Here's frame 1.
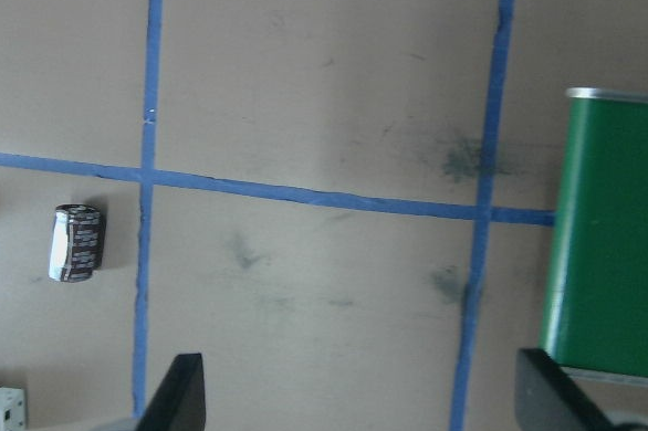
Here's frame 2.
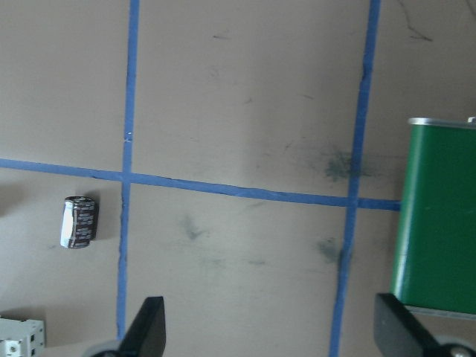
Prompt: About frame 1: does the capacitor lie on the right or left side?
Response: Left

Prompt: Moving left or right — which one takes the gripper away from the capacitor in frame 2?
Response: Right

